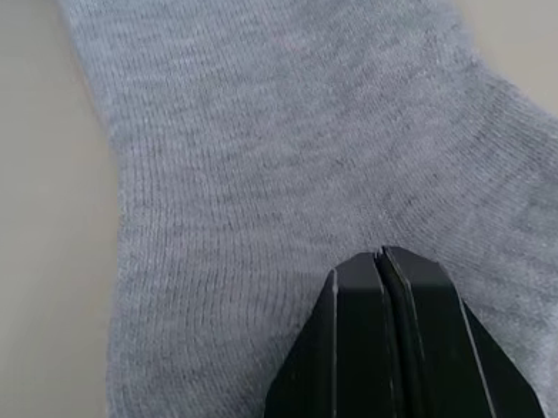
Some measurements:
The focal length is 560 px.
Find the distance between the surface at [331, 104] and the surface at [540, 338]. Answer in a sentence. Taking depth into account, the surface at [331, 104] and the surface at [540, 338] are 2.3 inches apart.
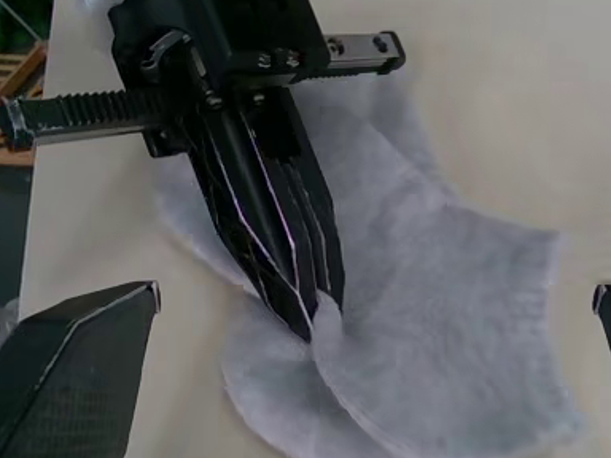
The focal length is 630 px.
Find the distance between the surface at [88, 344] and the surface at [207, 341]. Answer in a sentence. Taking depth into account, the surface at [88, 344] and the surface at [207, 341] are 4.8 inches apart.
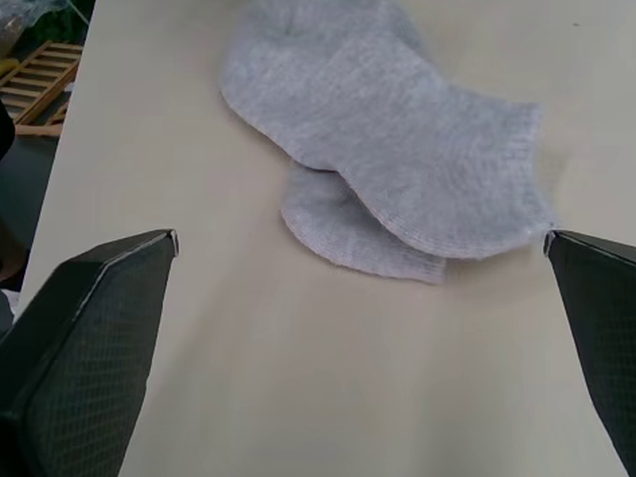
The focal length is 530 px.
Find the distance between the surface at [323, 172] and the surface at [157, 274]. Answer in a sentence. Taking depth into account, the surface at [323, 172] and the surface at [157, 274] are 4.7 inches apart.
